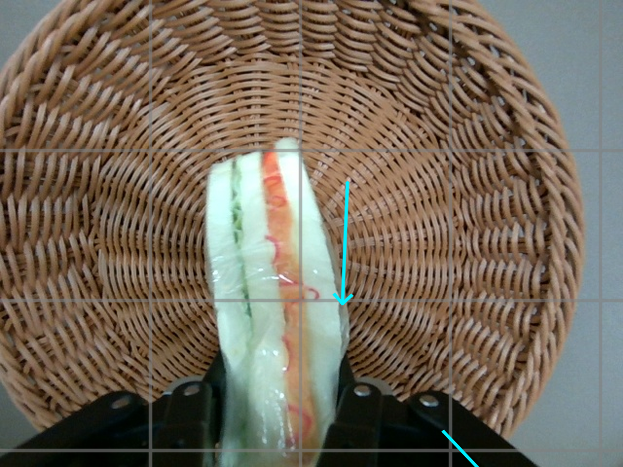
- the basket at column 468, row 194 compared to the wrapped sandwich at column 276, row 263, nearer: The wrapped sandwich.
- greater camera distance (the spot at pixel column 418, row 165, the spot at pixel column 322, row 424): The spot at pixel column 418, row 165.
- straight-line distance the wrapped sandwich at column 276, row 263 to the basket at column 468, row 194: 12.3cm.
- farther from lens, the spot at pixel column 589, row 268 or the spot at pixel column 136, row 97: The spot at pixel column 589, row 268.
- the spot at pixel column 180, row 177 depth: 21.4cm.
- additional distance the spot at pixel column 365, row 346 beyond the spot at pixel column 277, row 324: 8.5cm.
